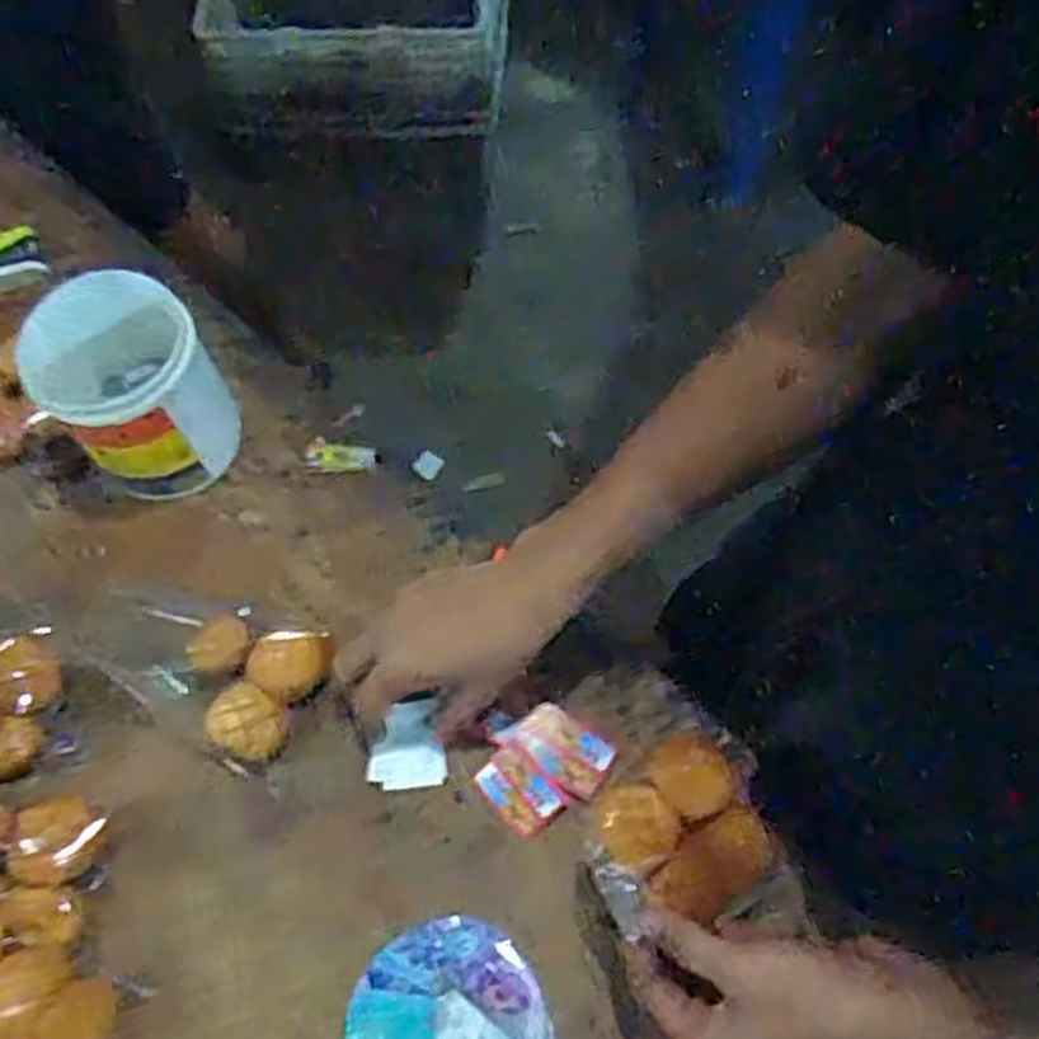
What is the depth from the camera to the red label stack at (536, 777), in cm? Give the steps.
Opposite edges: (487, 802), (598, 734)
Physical size across the line of sight ≈ 8.2 cm
Size in pixels = √((598 - 487)² + (802 - 734)²) = 130 px
Focal length ≈ 1000 px
Distance = focal length · physical size / size in pixels = 1000 · 8.2 / 130 = 63.1 cm
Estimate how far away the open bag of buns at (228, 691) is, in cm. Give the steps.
Opposite edges: (97, 626), (319, 692)
Physical size across the line of sight ≈ 15.4 cm
Size in pixels = √((319 - 97)² + (692 - 626)²) = 232 px
Distance = focal length · physical size / size in pixels = 1000 · 15.4 / 232 = 66.4 cm
